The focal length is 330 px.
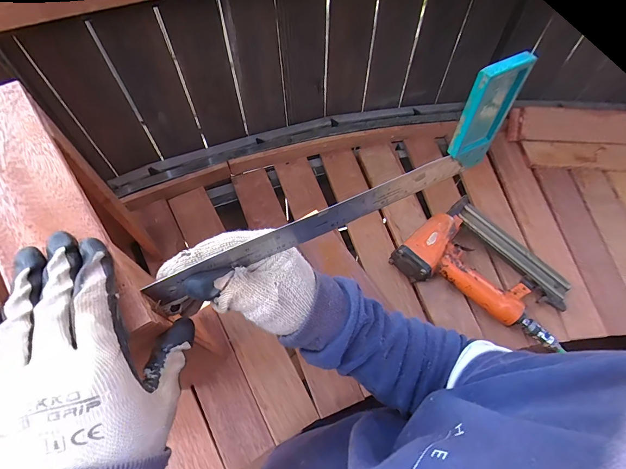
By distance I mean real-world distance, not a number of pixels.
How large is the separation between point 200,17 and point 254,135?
208 millimetres

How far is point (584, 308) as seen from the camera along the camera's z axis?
1.725 feet

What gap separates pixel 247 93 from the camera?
1.864ft

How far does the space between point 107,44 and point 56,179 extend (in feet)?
0.916

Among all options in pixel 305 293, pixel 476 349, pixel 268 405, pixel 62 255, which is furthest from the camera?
pixel 268 405

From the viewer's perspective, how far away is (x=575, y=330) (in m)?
0.509

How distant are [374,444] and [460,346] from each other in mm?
137

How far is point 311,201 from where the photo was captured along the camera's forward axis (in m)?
0.597

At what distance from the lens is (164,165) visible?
580 millimetres

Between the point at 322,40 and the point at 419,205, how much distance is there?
326mm

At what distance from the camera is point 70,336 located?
18.4cm

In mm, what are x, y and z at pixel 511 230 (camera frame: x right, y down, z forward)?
(343, -7, 577)

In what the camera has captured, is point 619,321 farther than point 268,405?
Yes

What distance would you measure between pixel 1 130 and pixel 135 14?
243mm

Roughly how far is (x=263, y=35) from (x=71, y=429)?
0.526 metres

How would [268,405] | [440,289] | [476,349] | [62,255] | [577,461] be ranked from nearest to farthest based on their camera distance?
[577,461] < [62,255] < [476,349] < [268,405] < [440,289]

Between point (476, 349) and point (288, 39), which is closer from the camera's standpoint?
point (476, 349)

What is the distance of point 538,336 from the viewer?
1.581 feet

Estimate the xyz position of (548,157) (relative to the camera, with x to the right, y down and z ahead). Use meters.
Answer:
(0.507, -0.167, 0.718)

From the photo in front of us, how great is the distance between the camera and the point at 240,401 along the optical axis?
449mm

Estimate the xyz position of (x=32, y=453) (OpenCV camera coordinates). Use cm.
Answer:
(-13.4, 10.5, 15.9)

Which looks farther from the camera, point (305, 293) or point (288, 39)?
point (288, 39)

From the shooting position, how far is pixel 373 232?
58.2cm
